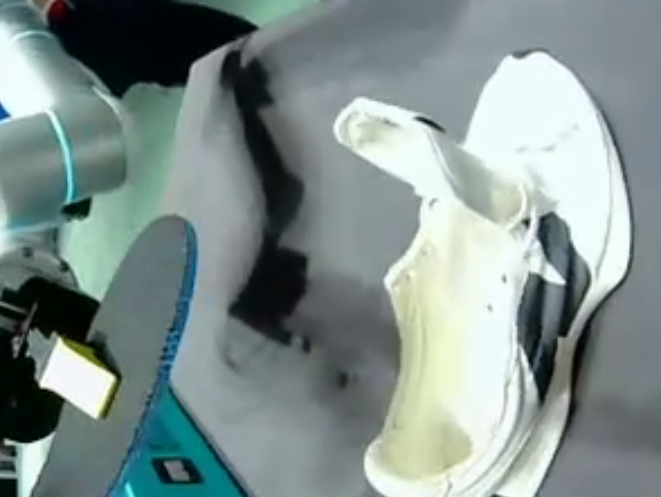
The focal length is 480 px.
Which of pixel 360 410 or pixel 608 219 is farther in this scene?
pixel 360 410

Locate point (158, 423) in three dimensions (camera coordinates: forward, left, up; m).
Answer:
(0.603, 0.239, -0.243)

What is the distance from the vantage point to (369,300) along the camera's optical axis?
16.73 inches

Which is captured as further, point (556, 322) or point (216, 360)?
point (216, 360)

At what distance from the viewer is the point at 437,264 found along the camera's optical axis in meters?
0.263

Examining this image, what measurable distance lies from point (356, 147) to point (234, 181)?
46.2 cm

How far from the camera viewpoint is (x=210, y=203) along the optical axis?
728mm

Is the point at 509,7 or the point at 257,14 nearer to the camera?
the point at 509,7

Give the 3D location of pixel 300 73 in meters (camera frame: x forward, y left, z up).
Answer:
(0.584, 0.029, 0.226)

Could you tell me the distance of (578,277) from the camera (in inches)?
9.46

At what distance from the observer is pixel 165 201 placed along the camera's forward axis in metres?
0.895

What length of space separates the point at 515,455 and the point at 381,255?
0.228 m

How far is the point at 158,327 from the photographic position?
6.83 inches

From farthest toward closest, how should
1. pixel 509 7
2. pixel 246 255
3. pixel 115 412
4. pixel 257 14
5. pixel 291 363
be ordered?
pixel 257 14 → pixel 246 255 → pixel 291 363 → pixel 509 7 → pixel 115 412

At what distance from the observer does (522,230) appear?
0.760 ft

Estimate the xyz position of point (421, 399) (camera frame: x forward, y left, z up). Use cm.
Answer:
(25.5, -5.3, -8.1)

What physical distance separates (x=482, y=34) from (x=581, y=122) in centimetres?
16.5

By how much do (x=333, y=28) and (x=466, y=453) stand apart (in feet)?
1.618

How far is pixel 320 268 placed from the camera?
488 mm

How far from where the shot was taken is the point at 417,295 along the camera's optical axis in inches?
10.28

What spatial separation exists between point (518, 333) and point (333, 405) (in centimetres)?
25.3

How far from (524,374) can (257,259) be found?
415 millimetres

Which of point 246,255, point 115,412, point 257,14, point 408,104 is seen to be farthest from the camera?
point 257,14
